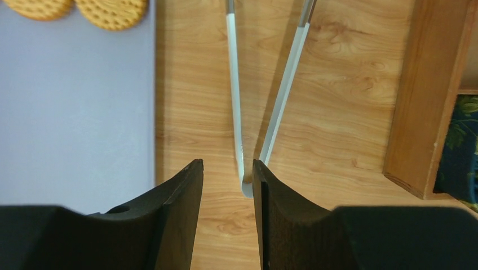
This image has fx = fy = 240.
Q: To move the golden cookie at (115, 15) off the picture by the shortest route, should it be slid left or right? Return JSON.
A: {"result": "left"}
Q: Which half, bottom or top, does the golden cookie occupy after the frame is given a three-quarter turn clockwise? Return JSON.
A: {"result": "bottom"}
